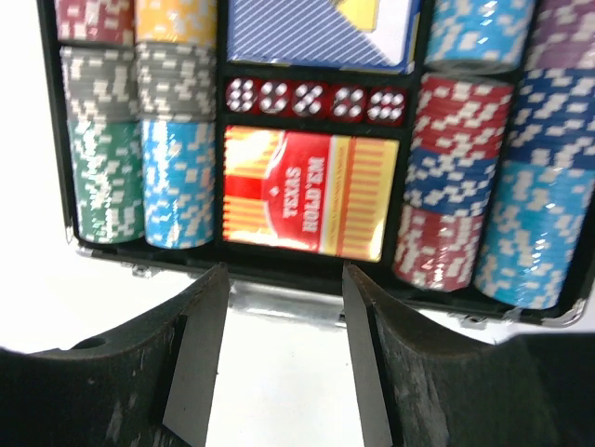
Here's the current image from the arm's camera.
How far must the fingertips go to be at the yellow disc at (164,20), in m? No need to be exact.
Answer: 0.13 meters
